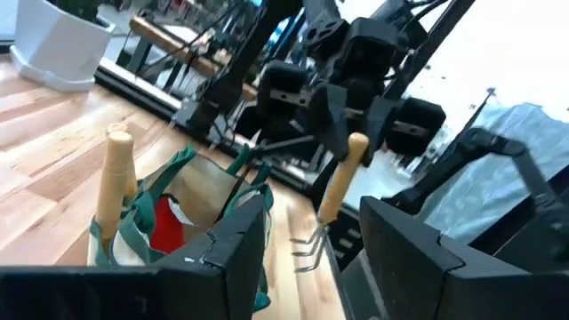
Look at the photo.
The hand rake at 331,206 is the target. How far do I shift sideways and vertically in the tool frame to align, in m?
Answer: 0.03 m to the right, 0.08 m down
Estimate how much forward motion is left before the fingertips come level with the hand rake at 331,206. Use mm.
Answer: 146 mm
